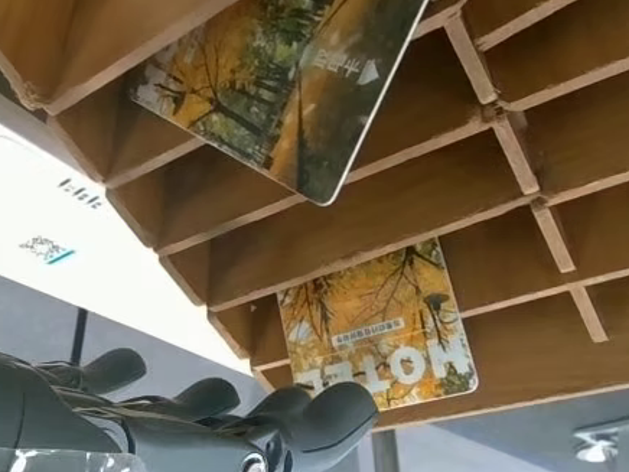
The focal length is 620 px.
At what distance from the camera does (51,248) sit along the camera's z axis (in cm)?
30.3

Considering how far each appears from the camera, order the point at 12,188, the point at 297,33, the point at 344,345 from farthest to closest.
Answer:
the point at 12,188 > the point at 344,345 > the point at 297,33

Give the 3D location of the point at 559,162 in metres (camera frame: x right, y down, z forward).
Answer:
(0.058, -0.018, 0.161)

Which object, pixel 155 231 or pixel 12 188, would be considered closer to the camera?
pixel 155 231

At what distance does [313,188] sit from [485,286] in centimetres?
7.2

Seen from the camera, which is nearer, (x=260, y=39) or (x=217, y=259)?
(x=260, y=39)

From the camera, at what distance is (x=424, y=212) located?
0.172 metres

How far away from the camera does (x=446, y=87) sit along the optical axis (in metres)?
0.156

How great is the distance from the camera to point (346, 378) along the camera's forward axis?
189mm

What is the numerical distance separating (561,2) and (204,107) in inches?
3.25

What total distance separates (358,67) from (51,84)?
8.7 centimetres

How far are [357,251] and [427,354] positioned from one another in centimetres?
3.5

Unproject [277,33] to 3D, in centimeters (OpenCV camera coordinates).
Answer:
(-0.9, -4.7, 14.6)

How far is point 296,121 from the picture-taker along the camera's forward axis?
0.138 metres

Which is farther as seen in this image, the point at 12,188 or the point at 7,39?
the point at 12,188

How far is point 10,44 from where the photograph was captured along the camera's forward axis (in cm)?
15.6

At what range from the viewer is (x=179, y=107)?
16.4cm

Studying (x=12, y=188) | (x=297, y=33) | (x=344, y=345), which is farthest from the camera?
(x=12, y=188)

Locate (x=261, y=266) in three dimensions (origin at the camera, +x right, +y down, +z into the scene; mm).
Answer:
(-17, 9, 192)

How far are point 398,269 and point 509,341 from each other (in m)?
0.041

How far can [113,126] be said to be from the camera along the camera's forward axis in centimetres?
18.0

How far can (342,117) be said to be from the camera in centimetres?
13.0

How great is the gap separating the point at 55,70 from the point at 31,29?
0.50 inches
